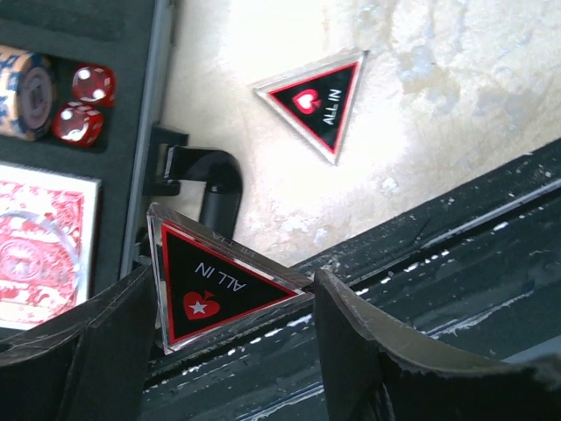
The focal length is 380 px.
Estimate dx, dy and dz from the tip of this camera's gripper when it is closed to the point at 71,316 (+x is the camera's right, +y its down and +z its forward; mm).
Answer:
(-34, 1, -58)

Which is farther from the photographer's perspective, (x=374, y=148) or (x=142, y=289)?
(x=374, y=148)

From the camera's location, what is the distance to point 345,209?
10.38 inches

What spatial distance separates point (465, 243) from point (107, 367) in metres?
0.26

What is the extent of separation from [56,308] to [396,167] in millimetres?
222

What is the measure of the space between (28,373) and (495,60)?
0.930ft

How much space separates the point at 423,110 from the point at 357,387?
20.6 centimetres

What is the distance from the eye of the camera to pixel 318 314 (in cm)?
13.6

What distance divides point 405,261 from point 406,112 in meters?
0.11

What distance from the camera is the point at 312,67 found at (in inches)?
9.10

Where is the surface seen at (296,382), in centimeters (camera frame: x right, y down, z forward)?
(1.2, 13.6, 29.9)

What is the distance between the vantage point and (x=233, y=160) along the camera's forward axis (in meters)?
0.23

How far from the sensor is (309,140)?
23.8 cm

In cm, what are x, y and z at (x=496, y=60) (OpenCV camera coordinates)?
(13.5, -9.4, 24.5)

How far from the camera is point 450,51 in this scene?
240mm

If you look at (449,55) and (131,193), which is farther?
(449,55)

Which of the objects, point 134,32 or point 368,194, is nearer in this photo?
point 134,32

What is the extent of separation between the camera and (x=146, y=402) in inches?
11.32

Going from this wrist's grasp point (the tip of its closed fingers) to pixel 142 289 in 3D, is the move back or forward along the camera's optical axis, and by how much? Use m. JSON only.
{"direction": "back", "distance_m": 0.028}

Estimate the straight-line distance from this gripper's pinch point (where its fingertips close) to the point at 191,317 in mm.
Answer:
26

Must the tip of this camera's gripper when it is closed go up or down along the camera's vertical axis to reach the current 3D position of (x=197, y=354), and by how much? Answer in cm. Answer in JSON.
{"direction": "down", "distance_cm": 8.7}

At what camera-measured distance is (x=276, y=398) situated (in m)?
0.30

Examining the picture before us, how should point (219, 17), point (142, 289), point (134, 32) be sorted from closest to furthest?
point (142, 289)
point (134, 32)
point (219, 17)

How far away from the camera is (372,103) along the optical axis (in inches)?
9.59

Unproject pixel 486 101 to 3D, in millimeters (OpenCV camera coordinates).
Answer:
(133, -71, 253)

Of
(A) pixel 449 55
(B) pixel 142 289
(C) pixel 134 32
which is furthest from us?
(A) pixel 449 55

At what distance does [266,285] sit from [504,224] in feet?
0.71
